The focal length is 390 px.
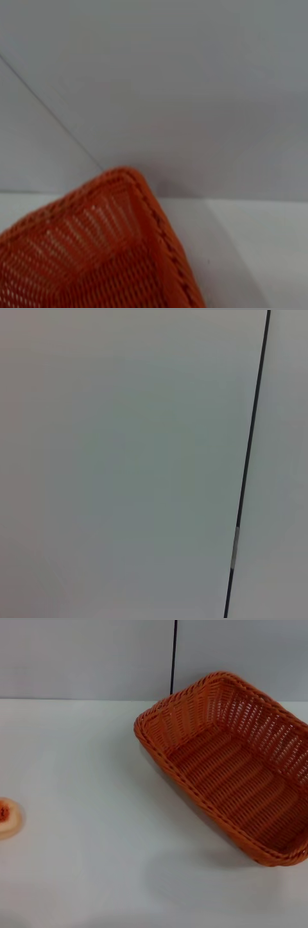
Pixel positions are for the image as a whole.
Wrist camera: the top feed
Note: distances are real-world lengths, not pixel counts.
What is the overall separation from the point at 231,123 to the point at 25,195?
44.3 cm

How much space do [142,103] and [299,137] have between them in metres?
0.14

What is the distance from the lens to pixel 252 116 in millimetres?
332

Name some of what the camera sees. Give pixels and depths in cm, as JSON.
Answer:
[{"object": "basket", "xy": [87, 256], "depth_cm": 47.5}]

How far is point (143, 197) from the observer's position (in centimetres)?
39.0

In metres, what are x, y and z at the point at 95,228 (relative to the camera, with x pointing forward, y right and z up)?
(0.465, -0.070, -0.089)

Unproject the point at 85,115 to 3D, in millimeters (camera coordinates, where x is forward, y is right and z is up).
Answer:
(416, -74, 41)

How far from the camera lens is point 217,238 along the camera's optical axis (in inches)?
17.03

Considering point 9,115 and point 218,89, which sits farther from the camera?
point 9,115

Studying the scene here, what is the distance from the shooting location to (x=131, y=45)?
0.31 meters

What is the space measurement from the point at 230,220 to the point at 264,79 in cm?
19.5

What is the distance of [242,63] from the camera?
0.953 ft

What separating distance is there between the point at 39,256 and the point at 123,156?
0.502ft

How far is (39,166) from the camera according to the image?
1.854ft

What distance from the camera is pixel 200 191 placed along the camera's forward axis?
0.47m

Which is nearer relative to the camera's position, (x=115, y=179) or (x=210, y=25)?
(x=210, y=25)

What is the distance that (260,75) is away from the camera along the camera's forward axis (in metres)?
0.29
